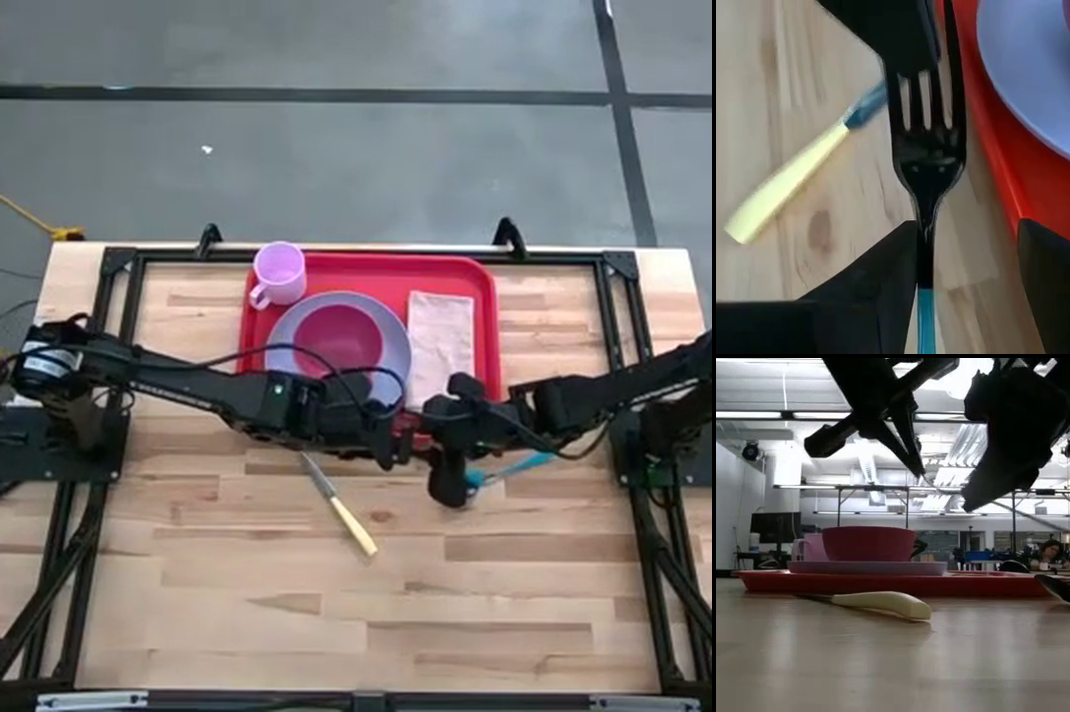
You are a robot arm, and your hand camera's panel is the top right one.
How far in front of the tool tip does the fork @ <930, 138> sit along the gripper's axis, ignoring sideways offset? 1.1 centimetres or so.
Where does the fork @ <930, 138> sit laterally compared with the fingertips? Approximately 1.3 centimetres to the left.
